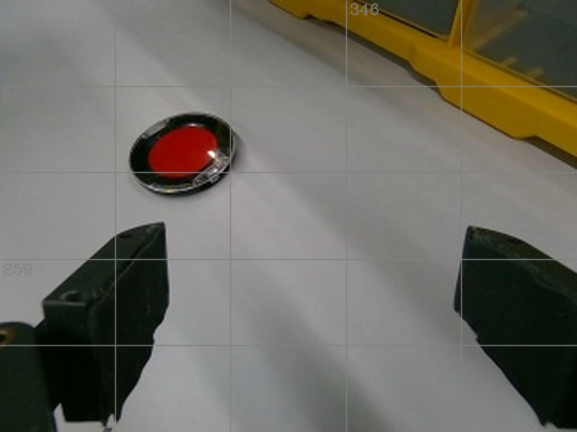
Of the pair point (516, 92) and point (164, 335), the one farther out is point (516, 92).
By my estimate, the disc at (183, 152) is 8.9 inches from the camera.
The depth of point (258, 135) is 9.3 inches.
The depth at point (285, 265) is 7.1 inches.
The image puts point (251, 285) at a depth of 7.0 inches.
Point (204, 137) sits 9.1 inches from the camera.
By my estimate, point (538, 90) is 8.1 inches from the camera.
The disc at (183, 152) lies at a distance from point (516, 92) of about 7.2 inches.
